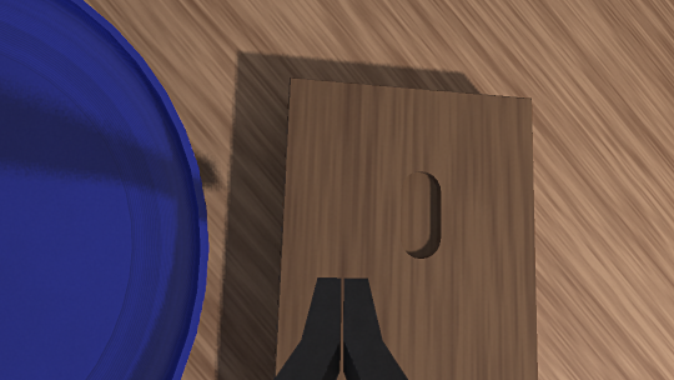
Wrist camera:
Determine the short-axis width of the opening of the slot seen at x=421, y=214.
Approx. 0.017 m
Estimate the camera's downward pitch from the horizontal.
Approx. 81°
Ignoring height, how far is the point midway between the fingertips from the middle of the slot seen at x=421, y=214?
Approx. 0.043 m
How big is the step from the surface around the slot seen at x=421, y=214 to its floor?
Approx. 0.004 m
